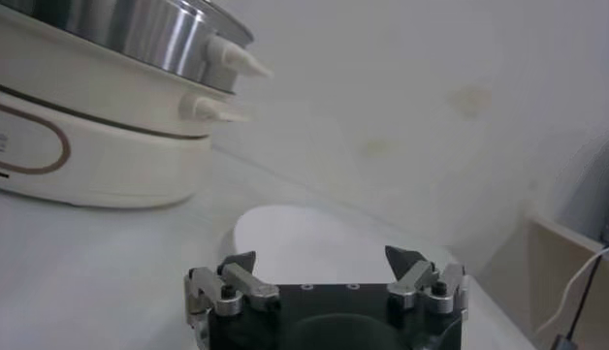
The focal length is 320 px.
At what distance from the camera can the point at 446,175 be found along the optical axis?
0.702 m

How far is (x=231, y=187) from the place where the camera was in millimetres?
535

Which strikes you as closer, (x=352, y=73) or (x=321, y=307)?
(x=321, y=307)

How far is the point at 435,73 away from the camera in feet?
2.165

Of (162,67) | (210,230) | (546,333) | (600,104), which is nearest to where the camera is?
(162,67)

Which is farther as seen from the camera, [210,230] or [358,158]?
[358,158]

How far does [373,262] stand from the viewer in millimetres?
456

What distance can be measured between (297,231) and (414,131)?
392mm

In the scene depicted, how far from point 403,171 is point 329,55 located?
11.66 inches

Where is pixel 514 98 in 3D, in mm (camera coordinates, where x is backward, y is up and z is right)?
(-658, 159, 437)

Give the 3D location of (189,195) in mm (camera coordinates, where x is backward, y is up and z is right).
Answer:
(-439, -28, -158)

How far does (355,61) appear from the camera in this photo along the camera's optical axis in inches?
26.38

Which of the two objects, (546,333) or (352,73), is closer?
(546,333)

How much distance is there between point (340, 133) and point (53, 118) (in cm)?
52.7

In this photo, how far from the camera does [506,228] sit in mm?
713

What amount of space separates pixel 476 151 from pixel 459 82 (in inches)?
5.99

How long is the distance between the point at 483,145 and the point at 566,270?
0.282m

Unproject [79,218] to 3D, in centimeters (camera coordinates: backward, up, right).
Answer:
(-29.2, -4.0, -20.7)

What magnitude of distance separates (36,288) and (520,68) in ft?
2.658

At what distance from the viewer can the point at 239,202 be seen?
1.600 feet

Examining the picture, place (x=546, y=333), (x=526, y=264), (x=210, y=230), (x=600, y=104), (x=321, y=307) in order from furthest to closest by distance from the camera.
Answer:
(x=526, y=264) > (x=600, y=104) > (x=546, y=333) > (x=210, y=230) > (x=321, y=307)

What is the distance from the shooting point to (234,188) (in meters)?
0.536

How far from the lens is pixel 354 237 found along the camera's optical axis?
1.623 ft
